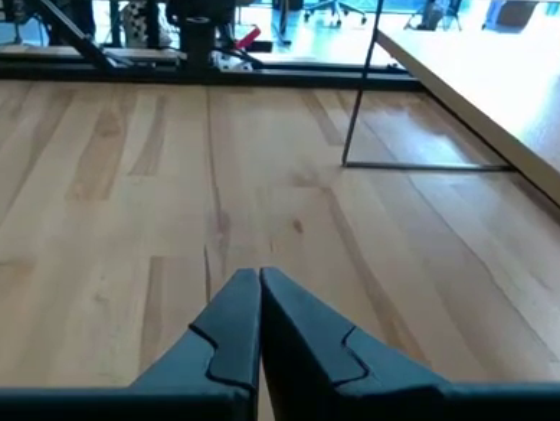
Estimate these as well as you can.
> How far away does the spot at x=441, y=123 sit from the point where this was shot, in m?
It's 0.677 m away.
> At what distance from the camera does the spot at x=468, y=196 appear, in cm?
Approximately 50.9 cm.
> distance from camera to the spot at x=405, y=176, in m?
The camera is 0.532 m from the spot at x=405, y=176.
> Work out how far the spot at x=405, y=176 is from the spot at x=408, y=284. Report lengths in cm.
I'd say 18.3 cm.
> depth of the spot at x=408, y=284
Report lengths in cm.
About 37.9 cm from the camera.
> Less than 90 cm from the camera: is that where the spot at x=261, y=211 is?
Yep
